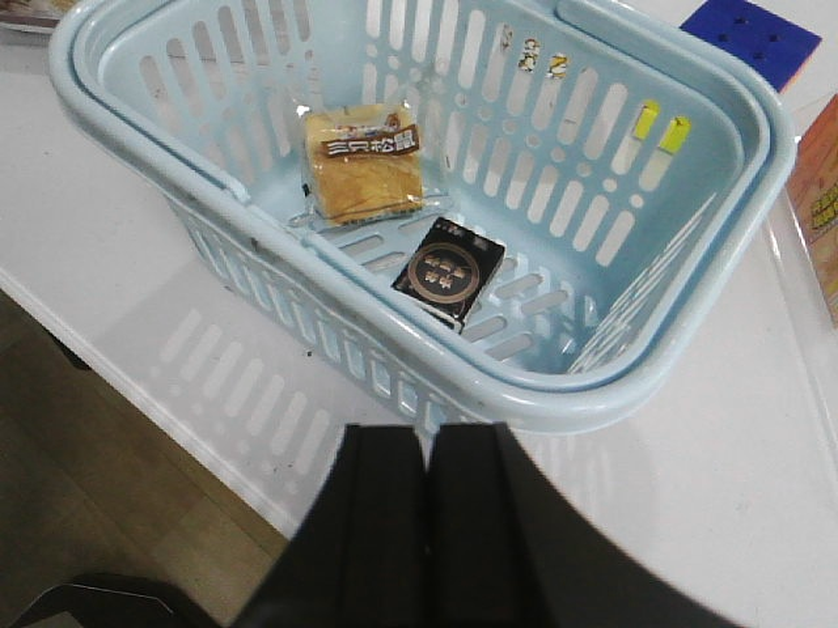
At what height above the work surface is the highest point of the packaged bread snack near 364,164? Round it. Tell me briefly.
It reaches 8 centimetres.
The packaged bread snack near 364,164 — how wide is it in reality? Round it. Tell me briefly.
8 centimetres, roughly.
